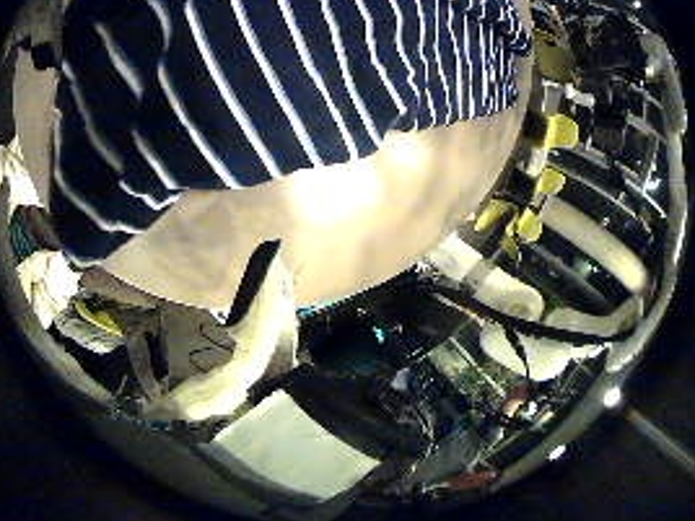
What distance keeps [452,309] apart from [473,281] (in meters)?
0.122

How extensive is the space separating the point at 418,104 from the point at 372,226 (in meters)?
0.149

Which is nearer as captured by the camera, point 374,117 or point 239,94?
point 239,94

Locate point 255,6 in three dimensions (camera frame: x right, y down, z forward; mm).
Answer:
(-51, -123, 34)

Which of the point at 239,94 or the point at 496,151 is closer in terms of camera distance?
the point at 239,94

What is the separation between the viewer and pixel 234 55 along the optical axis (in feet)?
0.172

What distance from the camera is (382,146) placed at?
0.165 meters

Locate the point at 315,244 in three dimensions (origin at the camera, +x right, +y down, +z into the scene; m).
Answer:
(-0.035, -0.016, 0.219)

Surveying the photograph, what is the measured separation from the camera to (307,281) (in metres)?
0.260

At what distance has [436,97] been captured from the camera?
5.31 inches

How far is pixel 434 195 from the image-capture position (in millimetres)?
264

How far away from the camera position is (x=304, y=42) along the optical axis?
65 mm

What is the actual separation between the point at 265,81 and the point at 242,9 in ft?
0.153

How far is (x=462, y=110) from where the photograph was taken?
16.1 centimetres

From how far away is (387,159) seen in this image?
0.590 feet

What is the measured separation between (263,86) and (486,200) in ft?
9.598

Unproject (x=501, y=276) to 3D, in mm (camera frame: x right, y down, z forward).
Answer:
(329, 65, 381)

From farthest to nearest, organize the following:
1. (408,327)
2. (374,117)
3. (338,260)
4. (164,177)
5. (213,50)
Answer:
(408,327) > (338,260) > (374,117) > (164,177) > (213,50)

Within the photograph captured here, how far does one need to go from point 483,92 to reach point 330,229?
10.46 inches

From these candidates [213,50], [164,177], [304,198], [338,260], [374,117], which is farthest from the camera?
[338,260]

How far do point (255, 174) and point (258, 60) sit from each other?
0.231 feet

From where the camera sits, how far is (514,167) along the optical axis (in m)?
2.194

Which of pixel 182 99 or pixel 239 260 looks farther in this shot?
pixel 239 260
